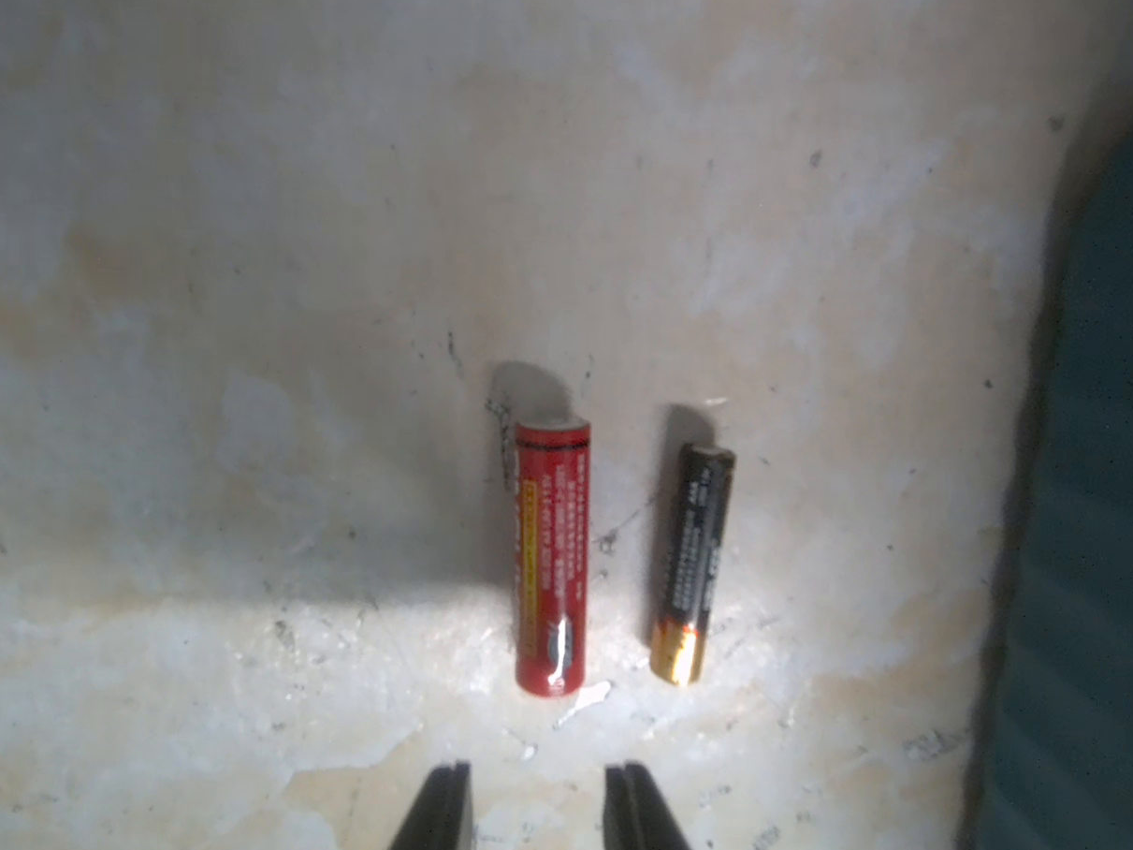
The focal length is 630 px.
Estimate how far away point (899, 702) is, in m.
0.14
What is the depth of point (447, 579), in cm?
12.1
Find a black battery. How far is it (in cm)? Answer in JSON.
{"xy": [692, 564], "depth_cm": 11.5}
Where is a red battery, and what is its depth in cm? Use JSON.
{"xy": [553, 557], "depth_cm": 10.9}
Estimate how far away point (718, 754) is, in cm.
13.5
